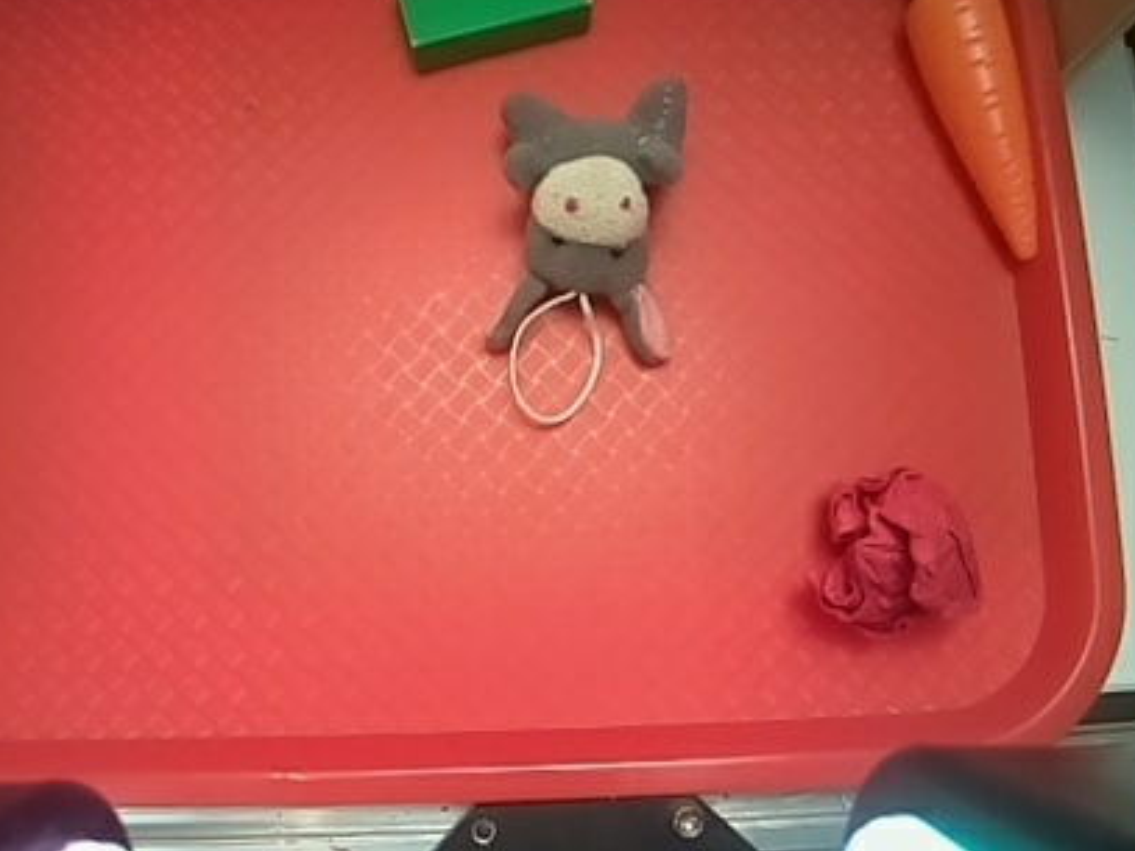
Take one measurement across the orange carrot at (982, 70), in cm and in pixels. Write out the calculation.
Actual size: about 2.8 cm
Endpoints: (925, 86), (1017, 61)
Size in the image = sqrt((1017 - 925)^2 + (86 - 61)^2) = 95 px
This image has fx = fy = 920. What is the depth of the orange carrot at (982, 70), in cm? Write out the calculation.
Distance = focal length * actual size / size in the image = 920 * 2.8 / 95 = 27.1 cm
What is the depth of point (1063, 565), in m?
0.28
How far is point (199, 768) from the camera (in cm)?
27.6
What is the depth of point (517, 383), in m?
0.29
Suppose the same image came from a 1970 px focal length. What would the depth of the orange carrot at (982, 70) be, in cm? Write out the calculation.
Distance = focal length * actual size / size in the image = 1970 * 2.8 / 95 = 58.1 cm
